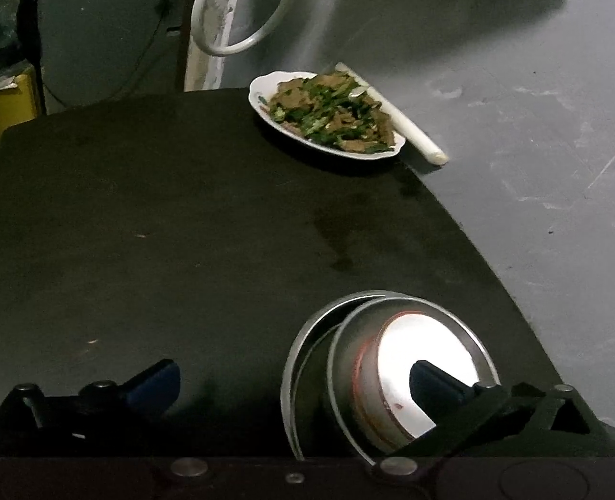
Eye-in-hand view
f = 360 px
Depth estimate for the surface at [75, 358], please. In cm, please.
Roughly 19.5cm
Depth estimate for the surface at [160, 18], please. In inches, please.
Roughly 30.8in
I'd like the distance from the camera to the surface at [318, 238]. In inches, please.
Roughly 12.8in
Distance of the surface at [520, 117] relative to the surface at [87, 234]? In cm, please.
Roughly 43.1cm
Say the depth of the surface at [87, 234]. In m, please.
Roughly 0.255m
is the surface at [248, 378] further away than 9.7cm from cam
Yes
